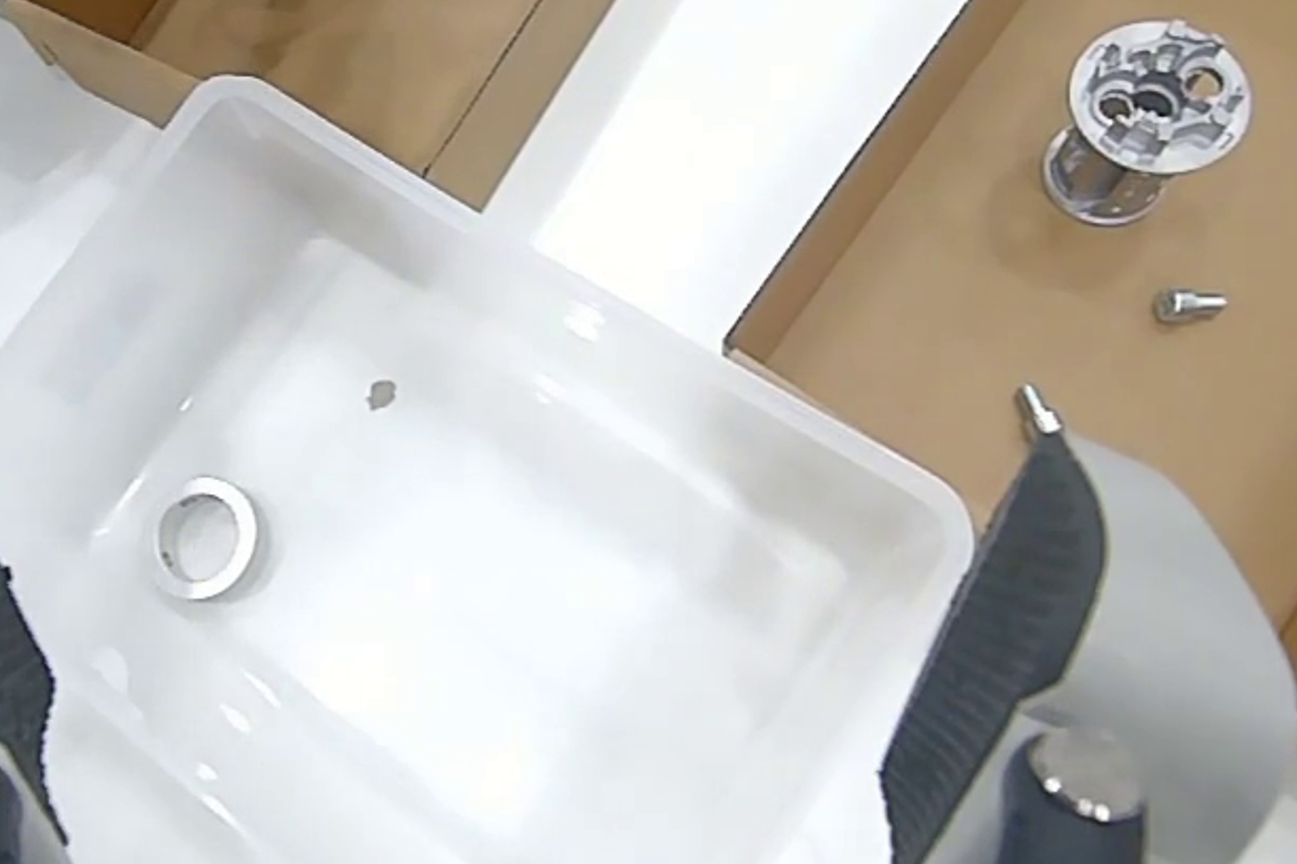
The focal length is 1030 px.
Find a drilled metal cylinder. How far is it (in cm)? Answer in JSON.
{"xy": [1138, 113], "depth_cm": 34.2}
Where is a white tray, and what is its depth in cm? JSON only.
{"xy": [569, 285], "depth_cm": 33.2}
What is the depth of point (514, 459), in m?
0.408
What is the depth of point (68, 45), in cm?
43.0
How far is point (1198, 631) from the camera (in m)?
0.081
